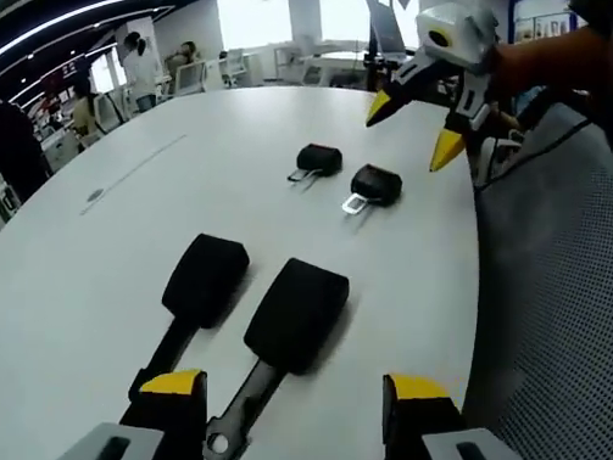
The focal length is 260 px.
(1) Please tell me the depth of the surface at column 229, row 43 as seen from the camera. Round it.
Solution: 355 cm
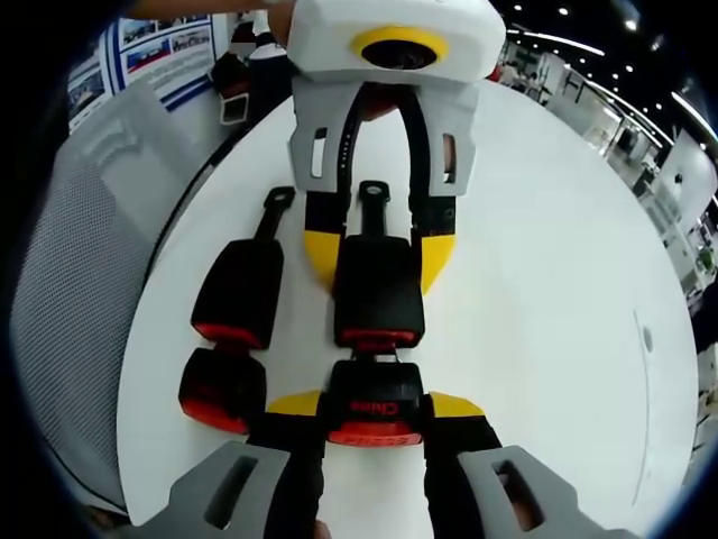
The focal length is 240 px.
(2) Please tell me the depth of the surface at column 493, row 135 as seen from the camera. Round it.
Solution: 35 cm
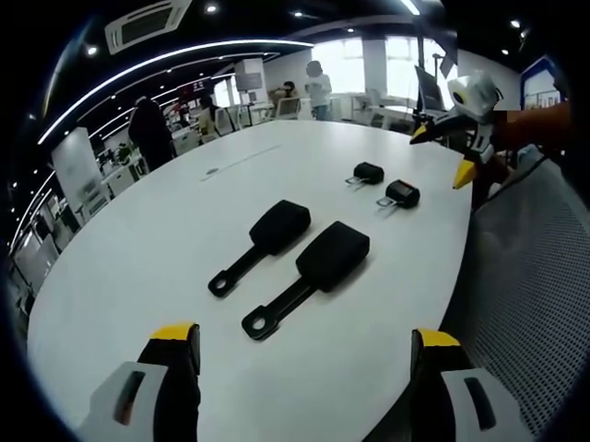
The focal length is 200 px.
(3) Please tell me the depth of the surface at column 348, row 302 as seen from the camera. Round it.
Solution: 19 cm
